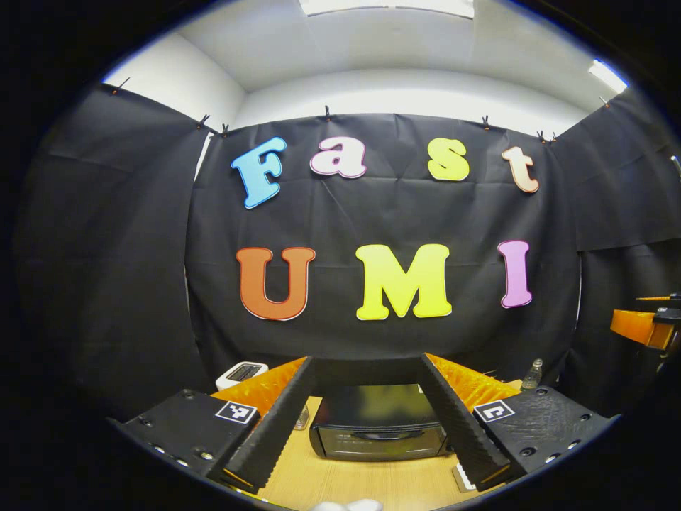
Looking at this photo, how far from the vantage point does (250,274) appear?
0.757 m

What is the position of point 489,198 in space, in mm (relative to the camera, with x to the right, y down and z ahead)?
(553, -253, 696)

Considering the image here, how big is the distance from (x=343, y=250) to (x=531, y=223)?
2.467ft

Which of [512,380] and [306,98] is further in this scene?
[306,98]

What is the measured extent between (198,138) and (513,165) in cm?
139.8

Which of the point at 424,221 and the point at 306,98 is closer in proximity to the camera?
the point at 424,221

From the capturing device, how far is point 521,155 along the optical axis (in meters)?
0.663

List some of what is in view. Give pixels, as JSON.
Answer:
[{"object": "black electric oven", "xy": [379, 422]}, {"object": "wooden table", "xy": [343, 482]}]

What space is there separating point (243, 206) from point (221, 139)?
48.3 centimetres

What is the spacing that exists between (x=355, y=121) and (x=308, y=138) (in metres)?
0.218

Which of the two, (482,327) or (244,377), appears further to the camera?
(482,327)

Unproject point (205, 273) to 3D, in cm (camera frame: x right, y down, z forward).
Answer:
(-51.3, 7.2, 74.3)

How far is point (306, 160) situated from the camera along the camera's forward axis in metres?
0.823

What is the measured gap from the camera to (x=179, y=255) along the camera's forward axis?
0.696 metres

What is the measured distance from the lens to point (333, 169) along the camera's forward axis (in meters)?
0.808

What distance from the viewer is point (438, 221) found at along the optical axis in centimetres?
74.1

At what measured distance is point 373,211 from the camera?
2.520 feet

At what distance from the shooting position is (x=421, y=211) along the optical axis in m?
0.752
